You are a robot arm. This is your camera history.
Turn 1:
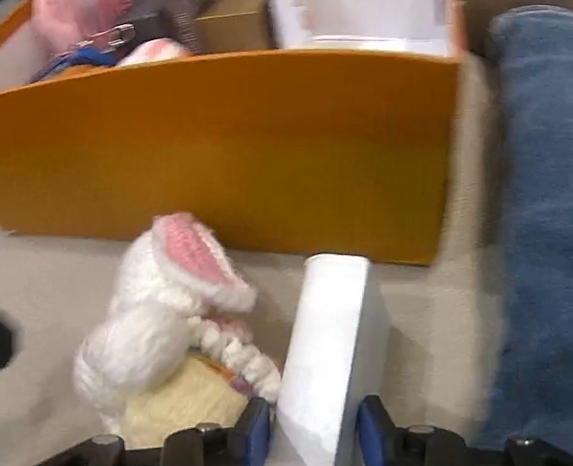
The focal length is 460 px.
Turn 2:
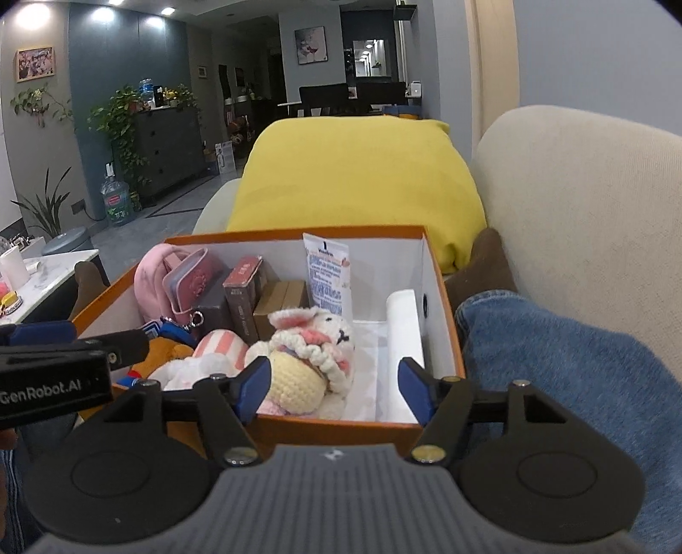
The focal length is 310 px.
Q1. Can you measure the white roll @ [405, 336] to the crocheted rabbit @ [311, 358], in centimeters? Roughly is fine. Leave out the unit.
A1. 8

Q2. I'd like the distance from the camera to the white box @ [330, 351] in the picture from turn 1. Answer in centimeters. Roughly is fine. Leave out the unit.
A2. 12

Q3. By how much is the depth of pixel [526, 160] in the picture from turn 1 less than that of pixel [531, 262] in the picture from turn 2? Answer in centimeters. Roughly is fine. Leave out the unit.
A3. 15

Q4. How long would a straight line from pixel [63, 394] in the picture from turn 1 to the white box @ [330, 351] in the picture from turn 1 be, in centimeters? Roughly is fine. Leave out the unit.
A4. 16

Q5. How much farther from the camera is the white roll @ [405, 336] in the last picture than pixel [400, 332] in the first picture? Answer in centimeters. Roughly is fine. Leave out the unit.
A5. 3

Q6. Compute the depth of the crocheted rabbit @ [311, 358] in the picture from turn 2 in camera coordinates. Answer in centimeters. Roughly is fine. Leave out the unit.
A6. 18

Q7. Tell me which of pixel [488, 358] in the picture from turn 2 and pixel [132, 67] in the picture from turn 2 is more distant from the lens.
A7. pixel [132, 67] in the picture from turn 2

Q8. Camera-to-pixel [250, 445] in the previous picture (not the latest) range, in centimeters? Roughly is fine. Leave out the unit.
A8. 9

